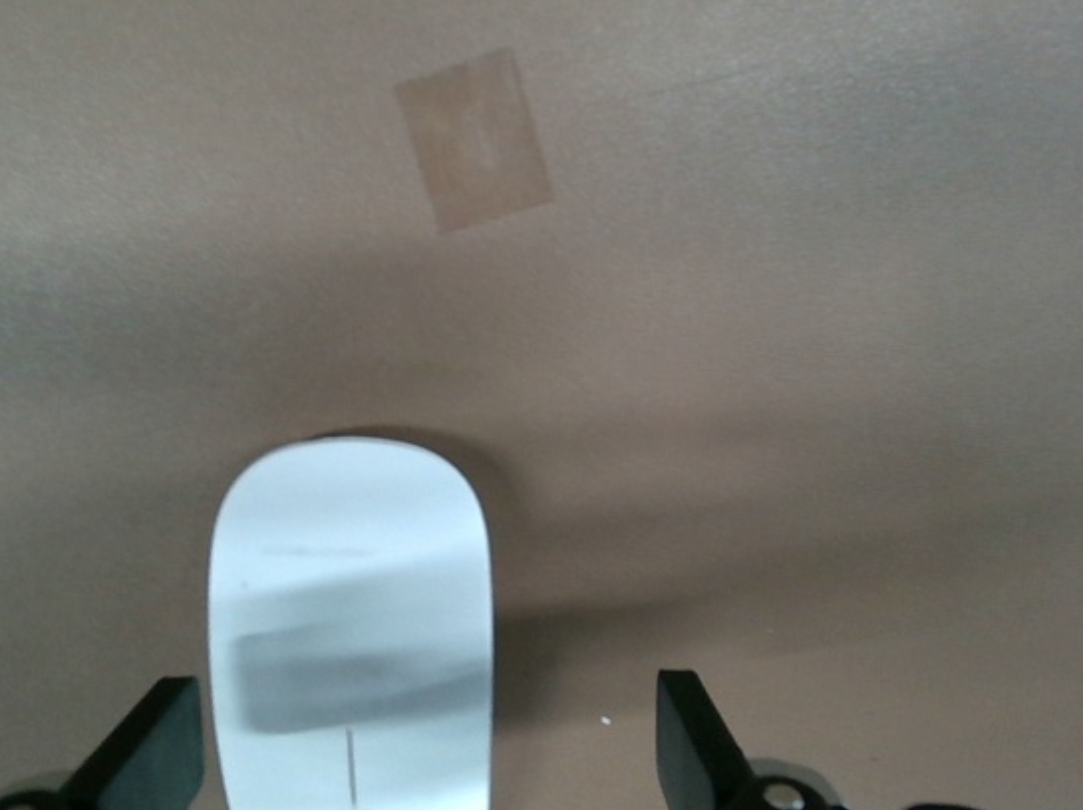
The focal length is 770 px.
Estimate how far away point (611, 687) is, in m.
0.184
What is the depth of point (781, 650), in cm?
18.1
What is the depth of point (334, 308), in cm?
16.3
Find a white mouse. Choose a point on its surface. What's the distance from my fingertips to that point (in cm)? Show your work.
Where the fingertips would meet: pixel (432, 688), depth: about 16.4 cm
White mouse: pixel (348, 556), depth: about 15.9 cm
Ahead = object depth - fingertip depth = 15.9 - 16.4 = -0.5 cm
Right of the fingertips: about -1.7 cm
Down from the fingertips: about -2.9 cm
Total distance = sqrt(ahead^2 + right^2 + down^2) = sqrt((-0.5)^2 + (-1.7)^2 + (-2.9)^2) = 3.4 cm
